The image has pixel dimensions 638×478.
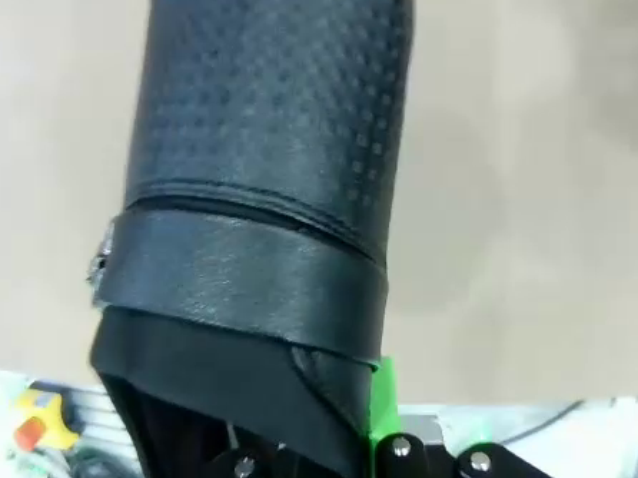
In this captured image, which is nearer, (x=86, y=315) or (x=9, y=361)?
(x=86, y=315)

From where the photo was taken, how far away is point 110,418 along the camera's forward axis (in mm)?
666

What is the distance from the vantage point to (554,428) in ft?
1.549

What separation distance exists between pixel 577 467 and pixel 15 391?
0.766m

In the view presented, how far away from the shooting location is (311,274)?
0.097 meters

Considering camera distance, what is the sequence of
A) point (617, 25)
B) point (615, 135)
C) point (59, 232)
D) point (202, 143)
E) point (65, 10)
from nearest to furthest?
point (202, 143), point (617, 25), point (615, 135), point (65, 10), point (59, 232)

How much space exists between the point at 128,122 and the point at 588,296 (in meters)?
0.337

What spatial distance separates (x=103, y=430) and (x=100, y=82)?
0.539 metres

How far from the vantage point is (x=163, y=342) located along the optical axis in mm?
93

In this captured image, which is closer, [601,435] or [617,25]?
[617,25]

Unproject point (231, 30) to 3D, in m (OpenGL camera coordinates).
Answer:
(-0.019, 0.043, -0.102)

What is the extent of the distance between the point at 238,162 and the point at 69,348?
0.423 metres

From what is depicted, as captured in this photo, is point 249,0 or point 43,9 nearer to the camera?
point 249,0

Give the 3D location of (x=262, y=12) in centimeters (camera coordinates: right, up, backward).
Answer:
(-1.2, 4.7, -10.2)

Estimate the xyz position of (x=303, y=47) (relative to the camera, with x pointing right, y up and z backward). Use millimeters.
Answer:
(-3, 39, -102)

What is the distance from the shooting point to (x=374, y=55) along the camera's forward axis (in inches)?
4.31

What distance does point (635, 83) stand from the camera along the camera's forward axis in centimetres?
25.7

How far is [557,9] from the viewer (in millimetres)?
255

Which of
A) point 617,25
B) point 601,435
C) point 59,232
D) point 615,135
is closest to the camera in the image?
point 617,25

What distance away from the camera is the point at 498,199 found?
0.999ft

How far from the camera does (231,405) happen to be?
3.58 inches

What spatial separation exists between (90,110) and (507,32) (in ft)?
0.938
